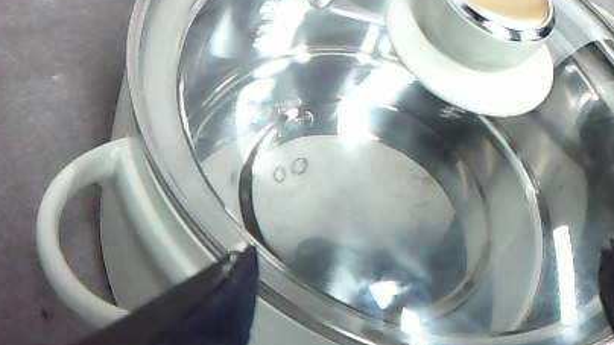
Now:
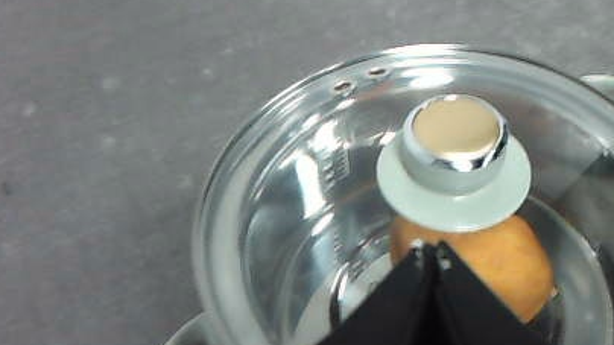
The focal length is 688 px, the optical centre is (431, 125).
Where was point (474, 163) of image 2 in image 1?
[511, 34]
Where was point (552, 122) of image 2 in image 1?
hidden
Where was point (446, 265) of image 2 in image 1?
on the gripper
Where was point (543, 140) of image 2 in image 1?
hidden
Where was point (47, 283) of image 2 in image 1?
out of view
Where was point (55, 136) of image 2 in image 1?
out of view
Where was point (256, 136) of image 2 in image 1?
out of view
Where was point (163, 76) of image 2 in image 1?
out of view
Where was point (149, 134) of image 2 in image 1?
out of view
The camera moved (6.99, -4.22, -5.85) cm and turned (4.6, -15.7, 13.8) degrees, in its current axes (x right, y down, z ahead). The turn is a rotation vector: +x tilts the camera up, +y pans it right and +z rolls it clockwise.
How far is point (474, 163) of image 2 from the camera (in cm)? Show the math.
In image 1: (511, 34)
Lens distortion: small
Corrected for the turn = (511, 34) rotated by (-4.6, 15.7, -13.8) degrees = (690, 44)
Parallax in x = 690 - 474 = 216 px
Pixels from centre = 690 - 431 = 259 px
Depth = (focal length × move right - pixels from centre × move ahead) / parallax = (688 × 6.99 - 259 × (-5.85)) / 216 = (4809.12 - (-1515.15)) / 216 = 6324.27 / 216 = 29.3 cm
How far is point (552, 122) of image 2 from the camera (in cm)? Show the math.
In image 1: hidden, so can't triangulate
Depth ≈ 40.2 cm
